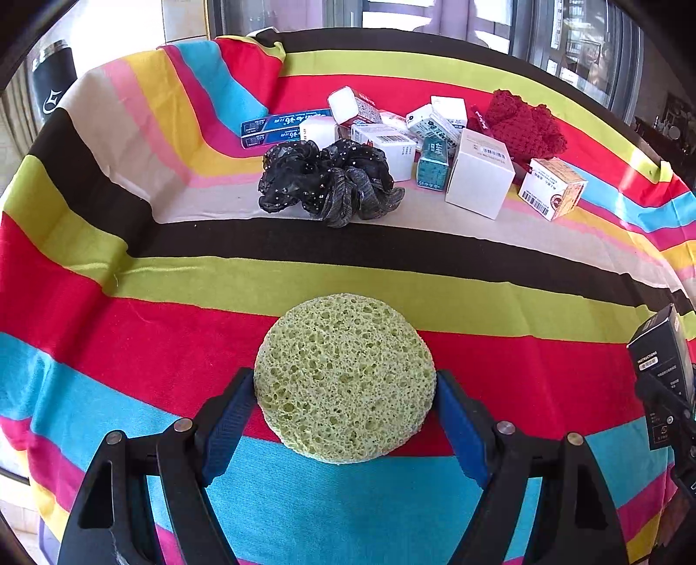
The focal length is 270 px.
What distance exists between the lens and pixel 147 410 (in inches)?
4.01

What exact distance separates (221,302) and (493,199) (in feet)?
0.717

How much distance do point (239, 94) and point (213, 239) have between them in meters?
0.250

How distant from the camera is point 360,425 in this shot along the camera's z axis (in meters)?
0.089

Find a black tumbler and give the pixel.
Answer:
[52, 83]

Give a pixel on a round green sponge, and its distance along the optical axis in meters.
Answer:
[339,348], 0.102 meters

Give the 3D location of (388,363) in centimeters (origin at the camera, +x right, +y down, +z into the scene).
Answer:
(1.7, 2.4, 9.8)

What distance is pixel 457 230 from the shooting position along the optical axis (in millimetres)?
183

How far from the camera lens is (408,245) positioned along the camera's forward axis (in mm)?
171

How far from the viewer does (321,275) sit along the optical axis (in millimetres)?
154

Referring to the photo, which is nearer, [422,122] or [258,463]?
[258,463]

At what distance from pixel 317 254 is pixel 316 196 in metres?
0.041

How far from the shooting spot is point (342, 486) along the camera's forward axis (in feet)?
0.299

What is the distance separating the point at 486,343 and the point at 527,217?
0.531 feet

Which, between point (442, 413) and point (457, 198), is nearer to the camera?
point (442, 413)

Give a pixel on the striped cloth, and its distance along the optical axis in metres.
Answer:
[131, 348], 0.121 metres

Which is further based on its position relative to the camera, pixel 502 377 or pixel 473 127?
pixel 473 127

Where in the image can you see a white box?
(479, 178)

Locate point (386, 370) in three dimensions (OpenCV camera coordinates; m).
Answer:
(0.016, 0.027, 0.097)

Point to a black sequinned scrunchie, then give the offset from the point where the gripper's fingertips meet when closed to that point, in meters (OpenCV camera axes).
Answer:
(326, 183), offset (-0.012, -0.113, 0.039)

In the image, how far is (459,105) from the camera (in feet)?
0.761

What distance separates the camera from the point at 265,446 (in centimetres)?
10.1
